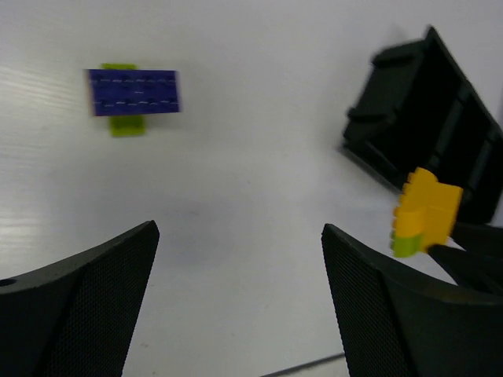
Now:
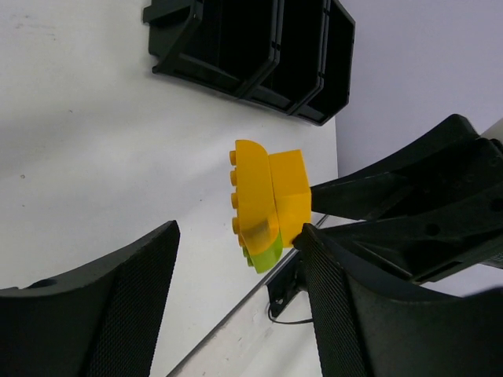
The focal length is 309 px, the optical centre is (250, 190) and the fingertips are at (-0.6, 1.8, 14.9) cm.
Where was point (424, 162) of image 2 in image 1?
out of view
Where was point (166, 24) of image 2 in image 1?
[362, 121]
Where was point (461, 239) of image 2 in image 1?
out of view
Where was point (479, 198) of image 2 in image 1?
out of view
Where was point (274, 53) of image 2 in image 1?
[434, 159]
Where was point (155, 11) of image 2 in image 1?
[358, 112]
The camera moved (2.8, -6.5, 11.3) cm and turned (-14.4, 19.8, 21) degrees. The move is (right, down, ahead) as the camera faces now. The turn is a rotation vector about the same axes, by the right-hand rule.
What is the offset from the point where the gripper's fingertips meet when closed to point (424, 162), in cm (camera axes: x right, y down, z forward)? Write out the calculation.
Same point in image 1: out of view, so can't triangulate
Depth by eye ≈ 19.4 cm
Right of the camera ≈ 11.1 cm
Down from the camera ≈ -1.8 cm
From the fingertips = (right, down, depth) - fingertips = (11.1, -1.8, 19.4) - (-0.6, 1.8, 14.9) = (11.7, -3.6, 4.5) cm
Would closing now pinch that exact spot? no
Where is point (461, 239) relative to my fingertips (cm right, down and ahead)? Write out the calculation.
Same point in image 1: out of view, so can't triangulate
Depth by eye ≈ 17.0 cm
Right of the camera ≈ 11.8 cm
Down from the camera ≈ 2.7 cm
From the fingertips = (right, down, depth) - fingertips = (11.8, 2.7, 17.0) - (-0.6, 1.8, 14.9) = (12.4, 0.9, 2.1) cm
Would closing now pinch that exact spot? no
